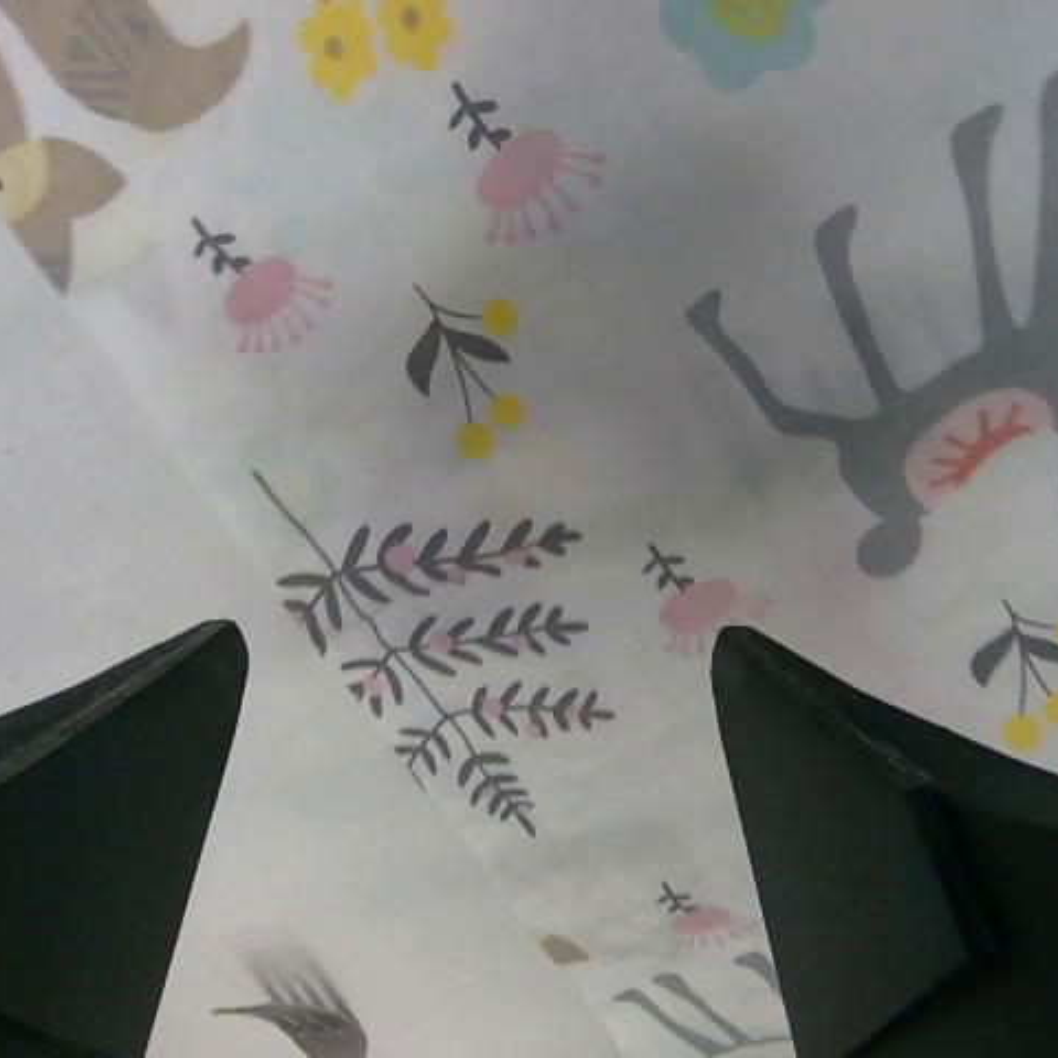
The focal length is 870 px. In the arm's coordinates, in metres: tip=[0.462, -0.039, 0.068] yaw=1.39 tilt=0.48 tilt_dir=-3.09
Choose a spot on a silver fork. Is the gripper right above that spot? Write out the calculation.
Silver fork: at (305, 1003)
Spot straight below the gripper: (508, 541)
Error right in the image: about -0.068 m
Error up in the image: about -0.176 m
Image right, in the arm's axes = (cos(yaw), sin(yaw)) = (cos(1.39), sin(1.39)) = (0.180, 0.984)
Image up, in the arm's axes = (-sin(yaw), cos(yaw)) = (-0.984, 0.180)
Move = error right * image right + error up * image up = -0.068 * (0.180, 0.984) + (-0.176) * (-0.984, 0.180) = (0.161, -0.099) m
Target = tip + move = (0.462, -0.039) + (0.161, -0.099) = (0.623, -0.138) m
Distance to move = sqrt(0.161^2 + (-0.099)^2) = 0.189 m
Lined up (within 0.02 m)? 0.189 >= 0.02, so no
